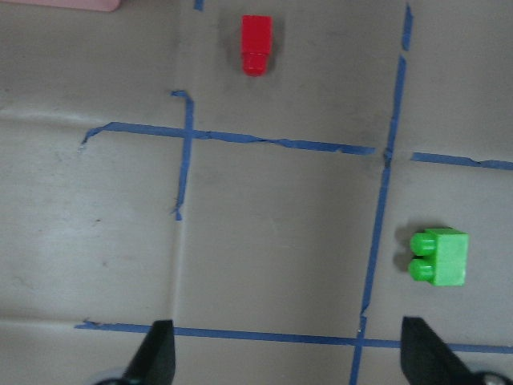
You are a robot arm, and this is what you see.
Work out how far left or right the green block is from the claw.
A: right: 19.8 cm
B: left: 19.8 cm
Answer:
A
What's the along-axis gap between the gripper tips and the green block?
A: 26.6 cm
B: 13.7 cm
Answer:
A
